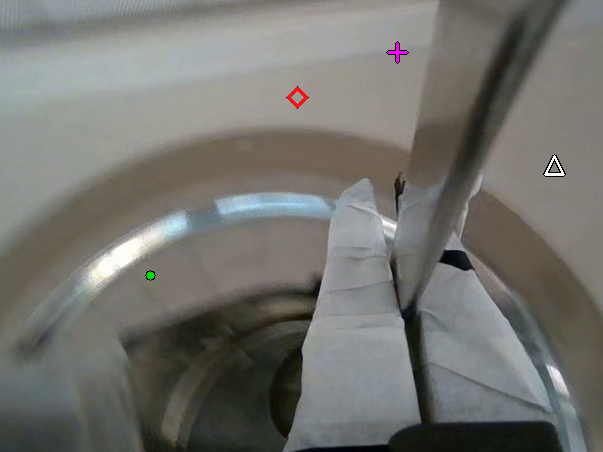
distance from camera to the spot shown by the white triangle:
23.5 cm
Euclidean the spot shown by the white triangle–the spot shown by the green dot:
21.2 cm
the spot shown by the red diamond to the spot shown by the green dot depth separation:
3.6 cm
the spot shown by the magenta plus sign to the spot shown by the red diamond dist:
6.7 cm
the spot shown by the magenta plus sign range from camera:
27.3 cm
